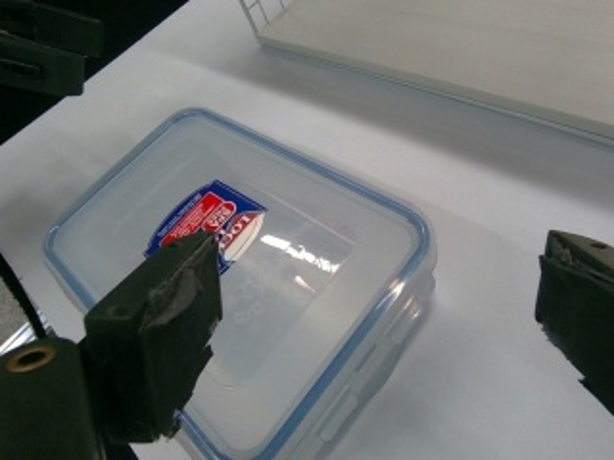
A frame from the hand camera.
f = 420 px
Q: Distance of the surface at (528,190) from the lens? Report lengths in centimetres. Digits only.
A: 23.4
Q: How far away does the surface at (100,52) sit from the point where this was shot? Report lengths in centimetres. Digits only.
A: 30.4
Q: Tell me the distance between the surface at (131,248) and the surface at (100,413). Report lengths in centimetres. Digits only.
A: 16.2
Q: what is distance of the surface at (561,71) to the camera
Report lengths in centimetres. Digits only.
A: 25.4
